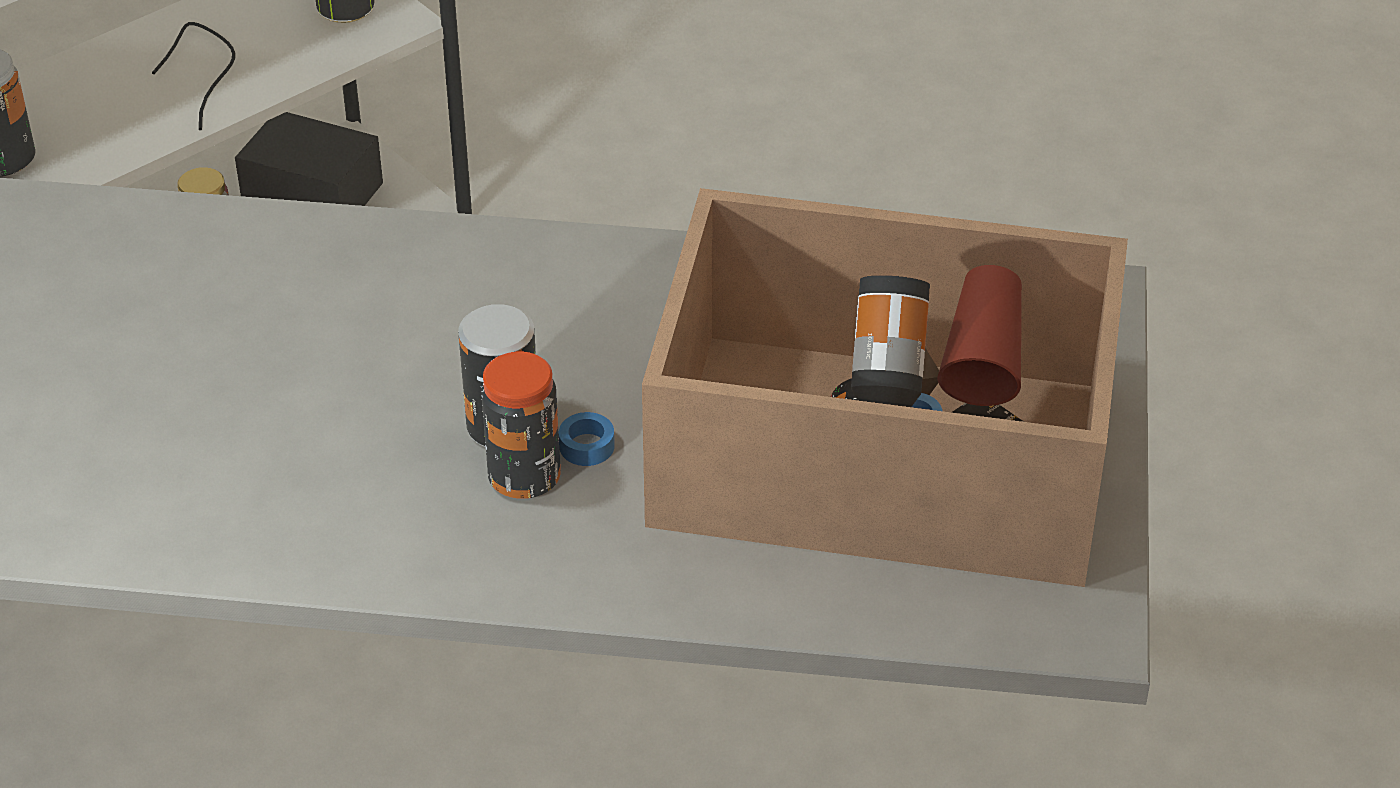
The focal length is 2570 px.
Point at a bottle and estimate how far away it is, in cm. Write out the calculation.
Position in the image: (890, 340)
Edges: (885, 403), (895, 276)
Apparent span = sqrt((895 - 885)**2 + (403 - 276)**2) = 127 px
Actual span ~ 10.8 cm
Depth = focal length * actual span / apparent span = 2570 * 10.8 / 127 = 218.6 cm
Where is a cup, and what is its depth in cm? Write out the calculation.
Position in the image: (985, 339)
Edges: (949, 334), (1020, 335)
Apparent span = sqrt((1020 - 949)**2 + (335 - 334)**2) = 71 px
Actual span ~ 6.0 cm
Depth = focal length * actual span / apparent span = 2570 * 6.0 / 71 = 217.2 cm
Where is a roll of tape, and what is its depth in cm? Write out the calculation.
Position in the image: (582, 427)
Edges: (559, 439), (613, 439)
Apparent span = 613 - 559 = 54 px
Actual span ~ 4.8 cm
Depth = focal length * actual span / apparent span = 2570 * 4.8 / 54 = 228.4 cm
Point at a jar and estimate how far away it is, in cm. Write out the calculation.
Position in the image: (521, 425)
Edges: (515, 352), (526, 497)
Apparent span = sqrt((526 - 515)**2 + (497 - 352)**2) = 145 px
Actual span ~ 13.2 cm
Depth = focal length * actual span / apparent span = 2570 * 13.2 / 145 = 234.0 cm
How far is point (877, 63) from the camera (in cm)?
374.7
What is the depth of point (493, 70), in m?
3.735
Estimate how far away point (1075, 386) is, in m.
2.350
